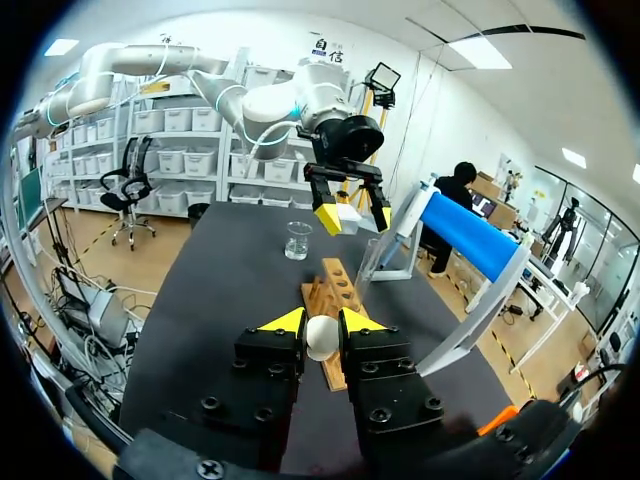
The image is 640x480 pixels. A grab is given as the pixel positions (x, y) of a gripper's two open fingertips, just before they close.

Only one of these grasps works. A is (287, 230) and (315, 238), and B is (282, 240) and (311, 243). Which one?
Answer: B

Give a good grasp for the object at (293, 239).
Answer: [[281, 238], [311, 246]]

